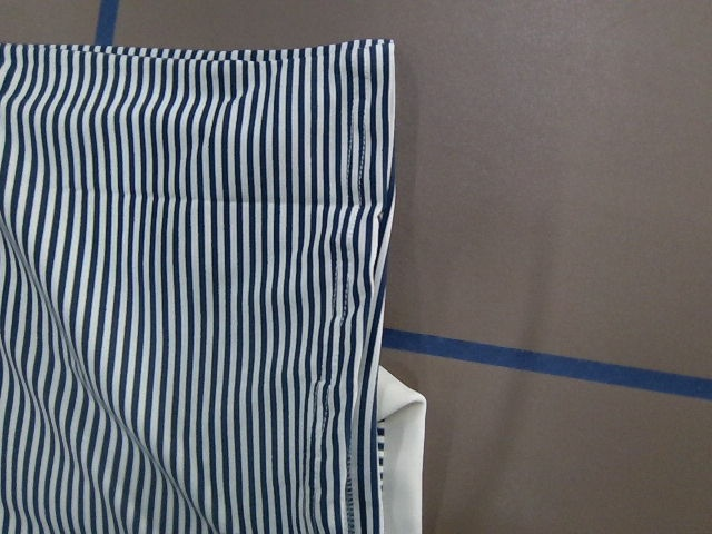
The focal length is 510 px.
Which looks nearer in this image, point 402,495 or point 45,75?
point 402,495

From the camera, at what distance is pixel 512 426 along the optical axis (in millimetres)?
248

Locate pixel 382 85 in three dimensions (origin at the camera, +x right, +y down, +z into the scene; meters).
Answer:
(0.012, -0.088, 0.250)

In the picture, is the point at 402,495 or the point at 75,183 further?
the point at 75,183

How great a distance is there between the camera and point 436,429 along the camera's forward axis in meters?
0.249

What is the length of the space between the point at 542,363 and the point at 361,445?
0.314 ft

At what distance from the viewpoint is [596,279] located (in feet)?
0.822

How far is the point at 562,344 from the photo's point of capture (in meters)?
0.250

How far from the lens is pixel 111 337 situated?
0.829ft

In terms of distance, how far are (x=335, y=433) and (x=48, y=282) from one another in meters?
0.160

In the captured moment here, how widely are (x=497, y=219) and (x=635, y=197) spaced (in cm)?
6.8

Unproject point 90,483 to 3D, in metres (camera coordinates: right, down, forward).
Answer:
(-0.129, 0.106, 0.249)

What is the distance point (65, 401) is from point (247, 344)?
9.5 cm

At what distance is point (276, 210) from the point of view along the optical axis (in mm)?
255

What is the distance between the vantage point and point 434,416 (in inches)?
9.80

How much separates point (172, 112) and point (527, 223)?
0.185 metres

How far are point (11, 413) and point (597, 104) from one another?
1.085 ft

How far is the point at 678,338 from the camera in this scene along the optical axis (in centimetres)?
24.7

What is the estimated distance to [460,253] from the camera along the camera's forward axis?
0.833 feet

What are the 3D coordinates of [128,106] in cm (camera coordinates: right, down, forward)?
(-11.6, -8.0, 25.9)
